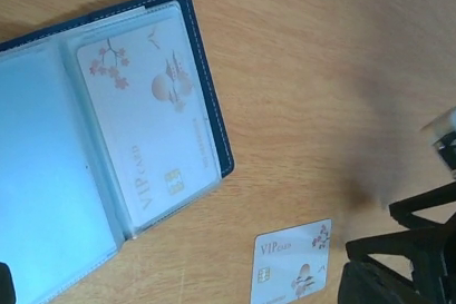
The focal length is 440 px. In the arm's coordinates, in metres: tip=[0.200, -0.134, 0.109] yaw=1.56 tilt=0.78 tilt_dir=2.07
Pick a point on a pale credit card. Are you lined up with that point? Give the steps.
Pale credit card: pixel (139, 74)
Where the gripper would land if lowered straight down: (22, 203)
Error right in the image ≈ 0.055 m
Error up in the image ≈ 0.050 m
Image right, in the arm's axes = (cos(yaw), sin(yaw)) = (cos(1.56), sin(1.56)) = (0.011, 1.000)
Image up, in the arm's axes = (-sin(yaw), cos(yaw)) = (-1.000, 0.011)
Move = error right * image right + error up * image up = 0.055 * (0.011, 1.000) + 0.050 * (-1.000, 0.011) = (-0.049, 0.056) m
New position = tip + move = (0.200, -0.134) + (-0.049, 0.056) = (0.151, -0.078) m
Length of the move = sqrt((-0.049)^2 + 0.056^2) = 0.074 m
Lined up (within 0.02 m)? 0.074 >= 0.02, so no
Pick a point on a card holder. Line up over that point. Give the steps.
Card holder: pixel (56, 140)
Where the gripper would land if lowered straight down: (22, 203)
Error right in the image ≈ 0.014 m
Error up in the image ≈ 0.023 m
Image right, in the arm's axes = (cos(yaw), sin(yaw)) = (cos(1.56), sin(1.56)) = (0.011, 1.000)
Image up, in the arm's axes = (-sin(yaw), cos(yaw)) = (-1.000, 0.011)
Move = error right * image right + error up * image up = 0.014 * (0.011, 1.000) + 0.023 * (-1.000, 0.011) = (-0.023, 0.014) m
New position = tip + move = (0.200, -0.134) + (-0.023, 0.014) = (0.177, -0.120) m
Length of the move = sqrt((-0.023)^2 + 0.014^2) = 0.027 m
Already lined up (within 0.02 m)? 0.027 >= 0.02, so no
